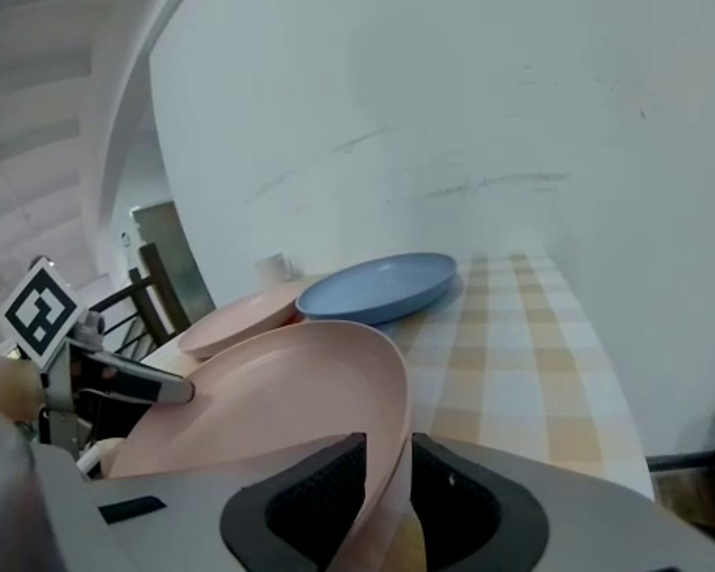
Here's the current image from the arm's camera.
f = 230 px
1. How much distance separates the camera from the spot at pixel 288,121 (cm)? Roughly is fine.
56 cm
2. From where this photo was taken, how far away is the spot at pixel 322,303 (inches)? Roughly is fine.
15 in
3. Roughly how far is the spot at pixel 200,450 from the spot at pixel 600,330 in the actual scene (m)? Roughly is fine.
0.66 m
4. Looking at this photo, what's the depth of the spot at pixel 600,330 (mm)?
335 mm
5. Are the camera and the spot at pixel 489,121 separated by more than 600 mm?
no
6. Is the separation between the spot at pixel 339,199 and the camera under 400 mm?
no
